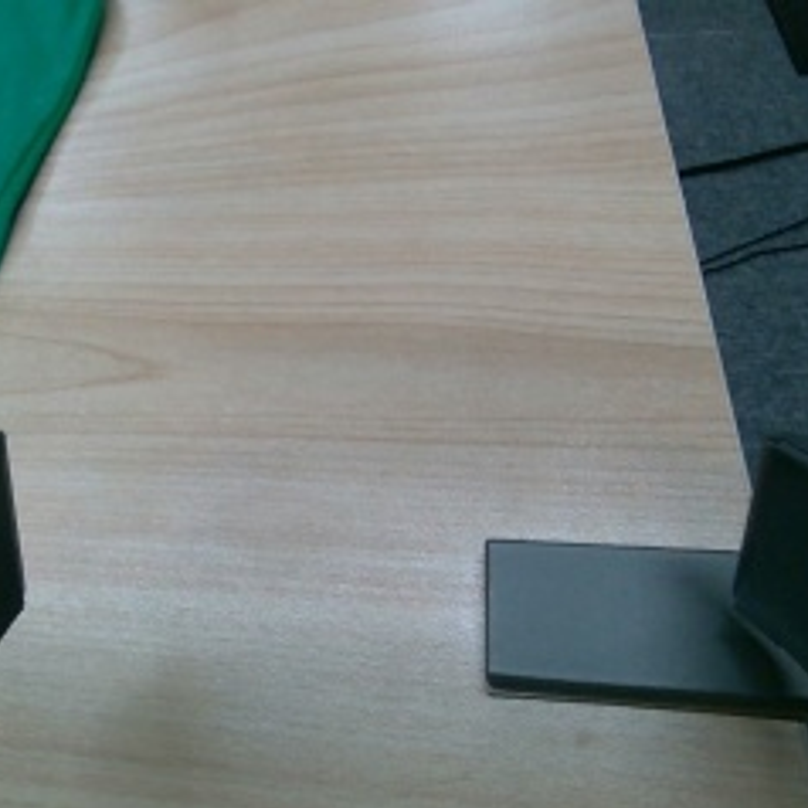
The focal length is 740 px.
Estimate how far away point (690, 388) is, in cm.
12.1
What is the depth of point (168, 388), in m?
0.140
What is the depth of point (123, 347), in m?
0.147
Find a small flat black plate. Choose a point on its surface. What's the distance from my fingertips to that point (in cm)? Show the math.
Where the fingertips would meet: pixel (372, 463), depth ≈ 11.2 cm
Small flat black plate: pixel (622, 619), depth ≈ 10.1 cm
Ahead = object depth - fingertip depth = 10.1 - 11.2 = -1.1 cm
Right of the fingertips ≈ 3.4 cm
Down from the fingertips ≈ 2.1 cm
Total distance = √(ahead² + right² + down²) = √((-1.1)² + 3.4² + 2.1²) = 4.1 cm
